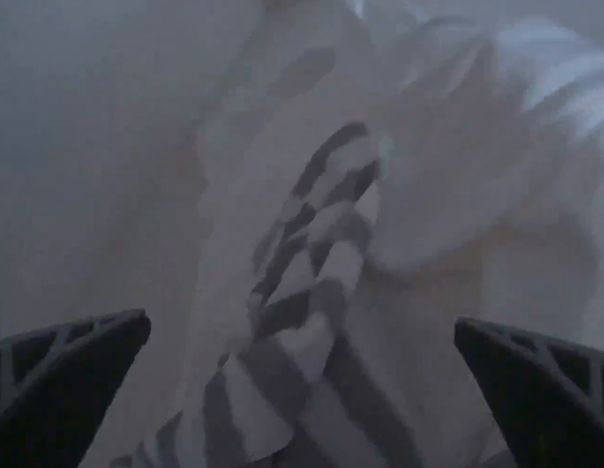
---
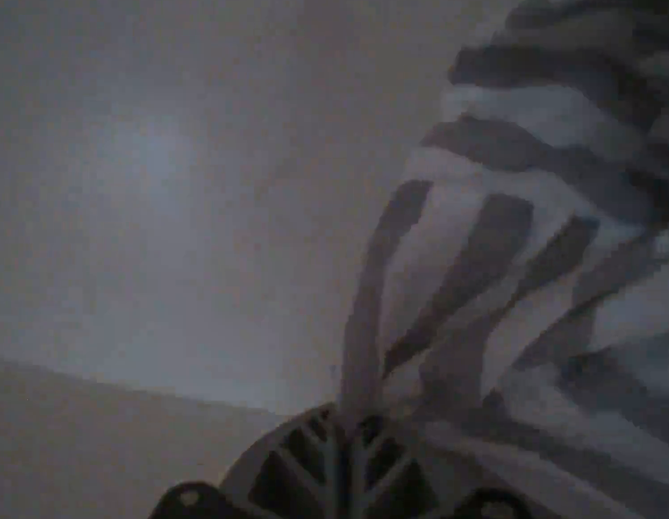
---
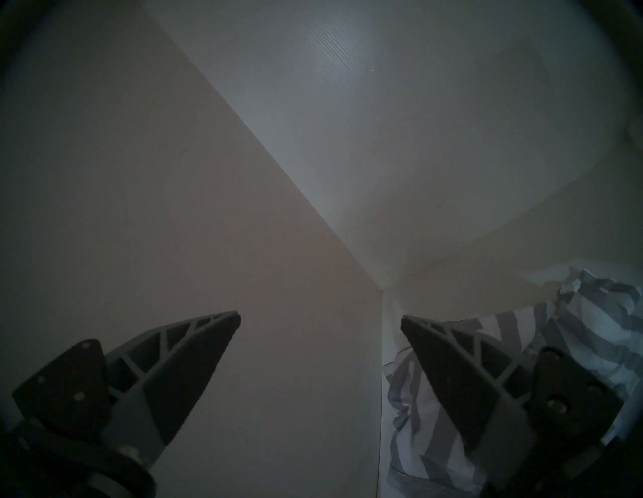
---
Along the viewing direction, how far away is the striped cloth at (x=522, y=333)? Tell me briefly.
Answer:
About 0.161 metres.
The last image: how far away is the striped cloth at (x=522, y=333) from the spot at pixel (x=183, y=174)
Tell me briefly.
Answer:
Straight line: 0.362 metres.
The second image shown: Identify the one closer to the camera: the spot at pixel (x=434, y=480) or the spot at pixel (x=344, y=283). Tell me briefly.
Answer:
the spot at pixel (x=434, y=480)
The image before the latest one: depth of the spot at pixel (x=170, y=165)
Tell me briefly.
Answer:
About 0.422 metres from the camera.
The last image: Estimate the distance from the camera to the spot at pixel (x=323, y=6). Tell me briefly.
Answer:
Depth: 0.319 metres.
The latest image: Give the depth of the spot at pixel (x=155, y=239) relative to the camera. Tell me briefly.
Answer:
Roughly 0.212 metres.
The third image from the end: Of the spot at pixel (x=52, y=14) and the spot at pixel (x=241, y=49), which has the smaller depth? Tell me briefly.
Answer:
The spot at pixel (x=52, y=14), it seems.
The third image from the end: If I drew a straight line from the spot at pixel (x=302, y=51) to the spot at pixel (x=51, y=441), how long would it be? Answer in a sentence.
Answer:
I'd say 0.552 metres.
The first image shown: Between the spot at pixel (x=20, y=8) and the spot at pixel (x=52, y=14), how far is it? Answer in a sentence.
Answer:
It comes to 0.035 metres.
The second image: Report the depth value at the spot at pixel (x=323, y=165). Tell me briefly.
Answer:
About 0.441 metres.
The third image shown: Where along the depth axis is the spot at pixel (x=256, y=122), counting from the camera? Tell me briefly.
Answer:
Roughly 0.419 metres from the viewpoint.
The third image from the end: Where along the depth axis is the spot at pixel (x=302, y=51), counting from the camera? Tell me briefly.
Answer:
Maybe 0.559 metres.
